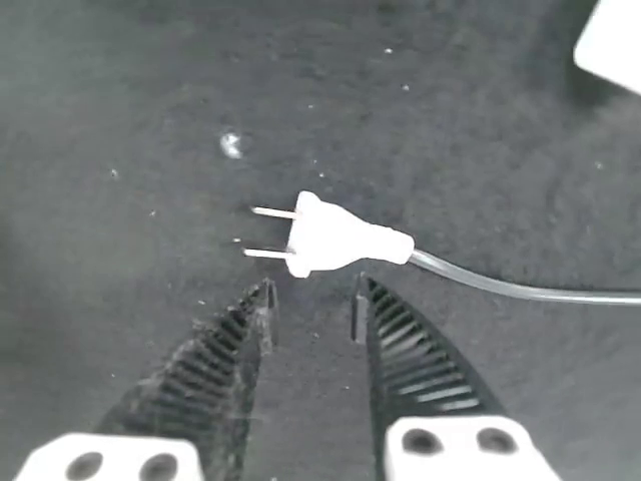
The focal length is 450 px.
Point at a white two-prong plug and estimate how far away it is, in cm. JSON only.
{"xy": [331, 237], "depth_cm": 13.8}
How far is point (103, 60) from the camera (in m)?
0.112
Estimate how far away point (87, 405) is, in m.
0.166
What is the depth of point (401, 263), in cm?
15.5
